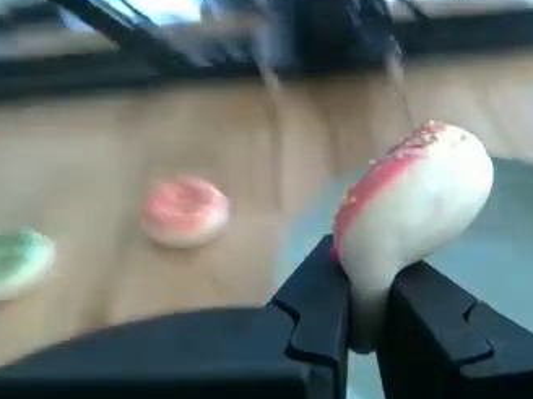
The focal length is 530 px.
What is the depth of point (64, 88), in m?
0.47
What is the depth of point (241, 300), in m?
0.27
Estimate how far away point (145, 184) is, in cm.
35.6
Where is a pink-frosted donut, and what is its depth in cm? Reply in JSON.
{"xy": [411, 203], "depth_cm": 8.8}
